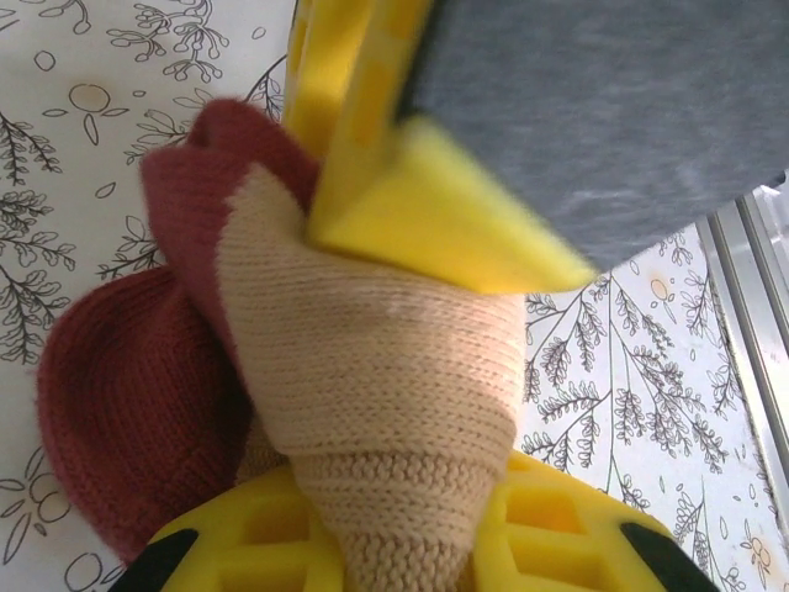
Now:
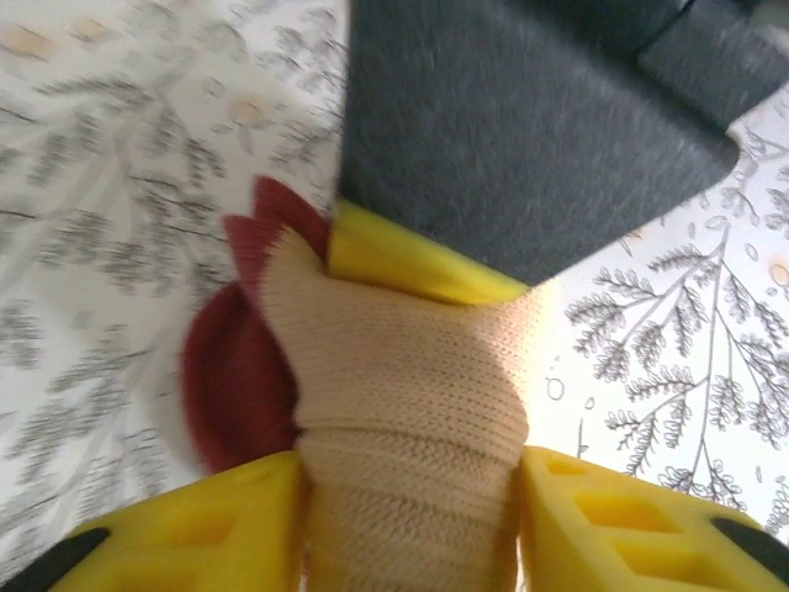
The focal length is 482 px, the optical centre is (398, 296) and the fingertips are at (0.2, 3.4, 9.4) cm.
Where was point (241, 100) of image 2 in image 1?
[82, 81]
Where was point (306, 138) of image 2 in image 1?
[173, 133]
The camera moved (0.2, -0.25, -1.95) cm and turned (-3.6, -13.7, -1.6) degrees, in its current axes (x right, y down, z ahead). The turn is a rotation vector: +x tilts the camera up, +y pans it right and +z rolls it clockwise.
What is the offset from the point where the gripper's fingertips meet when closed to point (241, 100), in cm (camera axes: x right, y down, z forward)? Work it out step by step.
Match in image 1: (82, 81)
Lens distortion: small
With the camera's turn undone = (82, 81) rotated by (3.6, 13.7, 1.6) degrees = (226, 64)
Shift in y = 64 − 100 = -36 px
Pixels from centre = 64 − 296 = -232 px
Depth = (focal length × move down − pixels from centre × move ahead) / shift = (482 × (-0.25) − (-232) × (-1.95)) / (-36) = (-120.5 − 452.4) / (-36) = -572.9 / (-36) = 15.9 cm
Right of the camera = (x − centre x) × depth / focal length = (241 − 398) × 15.9 / 482 = -5.2 cm
Down from the camera = (y − centre y) × depth / focal length = (100 − 296) × 15.9 / 482 = -6.5 cm
Offset = (right, down, depth) − fingertips = (-5.2, -6.5, 15.9) − (0.2, 3.4, 9.4) = (-5.4, -9.9, 6.5) cm
Between the fingers? no
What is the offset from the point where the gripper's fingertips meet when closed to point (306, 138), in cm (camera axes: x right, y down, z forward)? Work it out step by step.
Match in image 1: (173, 133)
Lens distortion: small
With the camera's turn undone = (173, 133) rotated by (3.6, 13.7, 1.6) degrees = (303, 108)
Shift in y = 108 − 138 = -30 px
Pixels from centre = 108 − 296 = -188 px
Depth = (focal length × move down − pixels from centre × move ahead) / shift = (482 × (-0.25) − (-188) × (-1.95)) / (-30) = (-120.5 − 366.6) / (-30) = -487.1 / (-30) = 16.2 cm
Right of the camera = (x − centre x) × depth / focal length = (306 − 398) × 16.2 / 482 = -3.1 cm
Down from the camera = (y − centre y) × depth / focal length = (138 − 296) × 16.2 / 482 = -5.3 cm
Offset = (right, down, depth) − fingertips = (-3.1, -5.3, 16.2) − (0.2, 3.4, 9.4) = (-3.3, -8.7, 6.8) cm
Between the fingers? no
